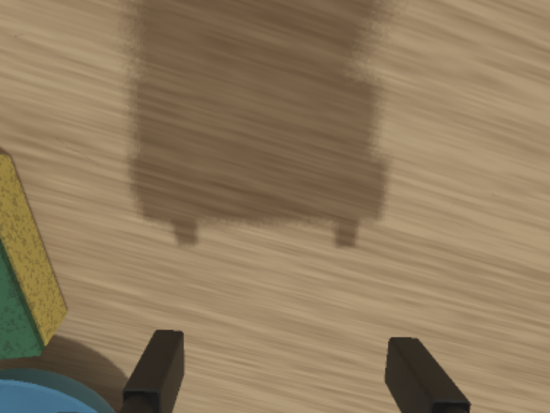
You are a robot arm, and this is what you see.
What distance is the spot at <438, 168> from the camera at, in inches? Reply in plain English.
7.9 inches or so.
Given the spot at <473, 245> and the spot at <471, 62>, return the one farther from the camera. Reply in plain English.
The spot at <473, 245> is further away.
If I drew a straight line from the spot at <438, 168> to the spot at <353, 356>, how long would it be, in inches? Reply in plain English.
Approximately 4.3 inches.
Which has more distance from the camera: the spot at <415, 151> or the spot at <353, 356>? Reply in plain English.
The farther one is the spot at <353, 356>.
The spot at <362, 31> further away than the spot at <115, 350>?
No.
